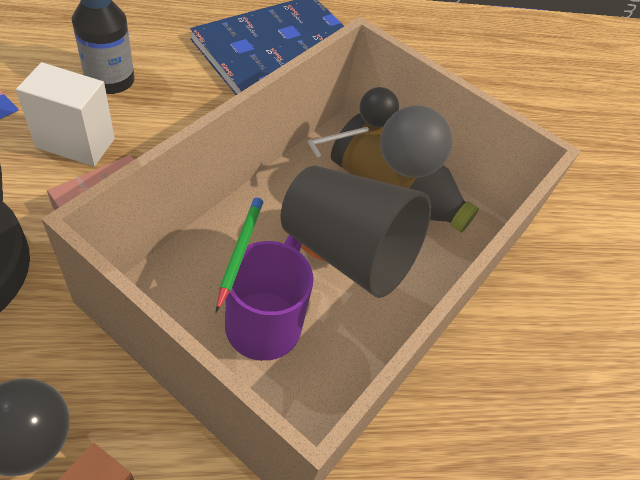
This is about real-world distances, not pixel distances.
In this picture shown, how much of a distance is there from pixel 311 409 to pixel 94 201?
0.24 meters

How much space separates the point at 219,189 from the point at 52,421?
0.26 metres

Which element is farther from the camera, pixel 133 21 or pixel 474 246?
pixel 133 21

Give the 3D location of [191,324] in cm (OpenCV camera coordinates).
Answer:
(-11.2, 7.4, 52.7)

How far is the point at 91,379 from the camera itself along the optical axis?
490 mm

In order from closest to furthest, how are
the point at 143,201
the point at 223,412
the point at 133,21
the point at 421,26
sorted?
the point at 223,412 < the point at 143,201 < the point at 133,21 < the point at 421,26

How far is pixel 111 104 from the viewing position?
26.44 inches

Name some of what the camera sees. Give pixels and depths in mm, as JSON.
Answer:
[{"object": "ball", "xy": [30, 425], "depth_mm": 404}, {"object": "hex key", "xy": [334, 137], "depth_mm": 599}]

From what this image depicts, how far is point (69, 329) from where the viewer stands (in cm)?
51.2

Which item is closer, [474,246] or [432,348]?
[432,348]

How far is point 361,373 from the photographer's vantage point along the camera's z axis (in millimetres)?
522

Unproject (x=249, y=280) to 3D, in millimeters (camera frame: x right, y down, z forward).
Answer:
(-61, 35, 526)

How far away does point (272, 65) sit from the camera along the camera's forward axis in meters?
0.72

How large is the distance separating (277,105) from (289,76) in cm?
3.1

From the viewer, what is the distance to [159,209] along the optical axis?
0.53m

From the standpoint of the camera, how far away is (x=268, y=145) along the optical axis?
0.62 meters

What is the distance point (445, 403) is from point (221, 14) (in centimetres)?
56.9

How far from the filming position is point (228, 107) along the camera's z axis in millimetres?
523
